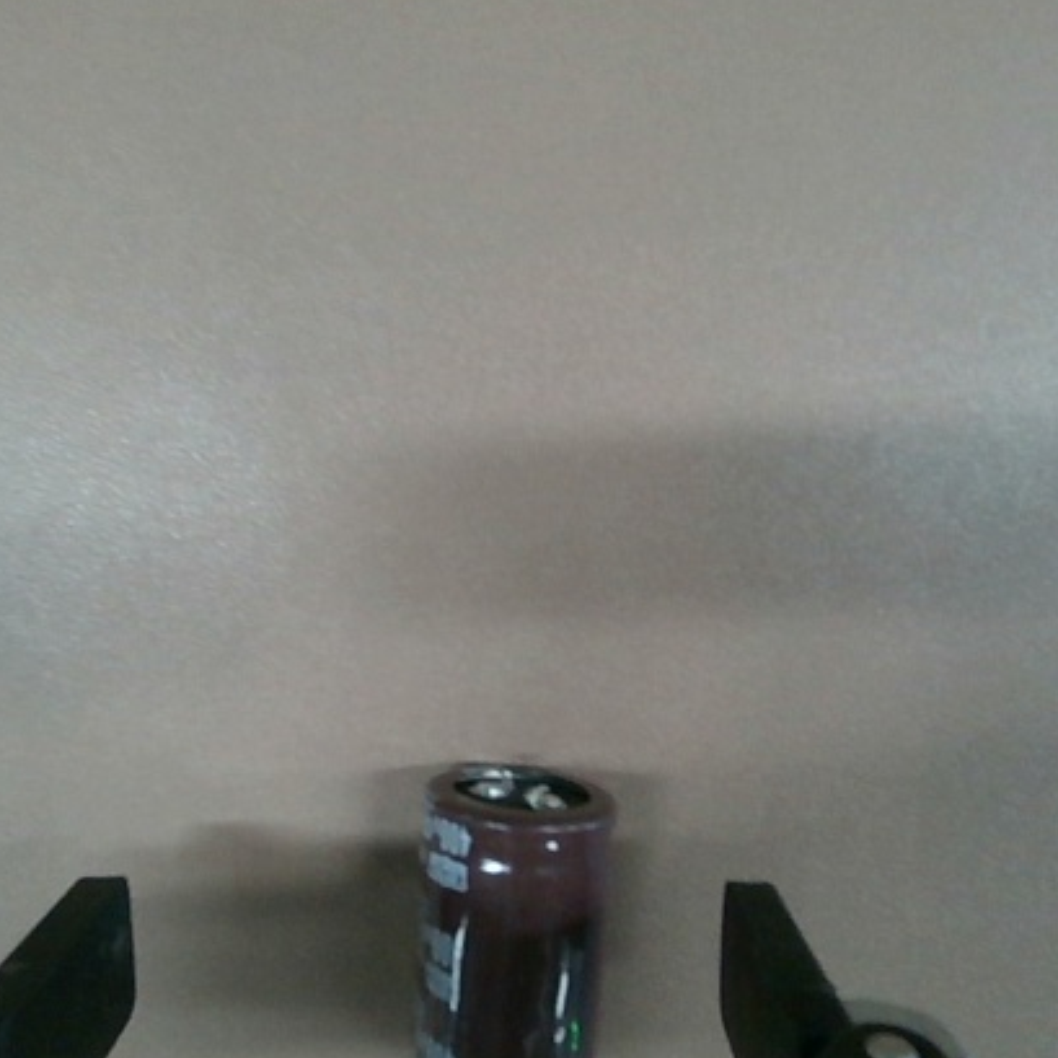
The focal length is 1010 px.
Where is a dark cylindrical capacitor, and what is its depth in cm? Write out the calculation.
Location: (513, 849)
Edges: (419, 962), (597, 975)
Apparent size = √((597 - 419)² + (975 - 962)²) = 178 px
Physical size ≈ 2.6 cm
Distance = focal length × physical size / apparent size = 1010 × 2.6 / 178 = 14.8 cm
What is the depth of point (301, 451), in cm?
16.6
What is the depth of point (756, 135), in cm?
16.3
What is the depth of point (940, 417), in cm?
16.6
